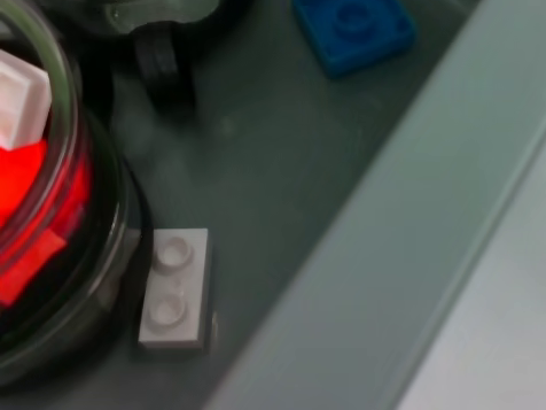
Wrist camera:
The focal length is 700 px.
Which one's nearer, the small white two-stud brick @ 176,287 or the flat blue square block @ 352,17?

the small white two-stud brick

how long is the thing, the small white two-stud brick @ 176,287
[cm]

3.3 centimeters

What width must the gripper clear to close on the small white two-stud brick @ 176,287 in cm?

1.7 centimeters

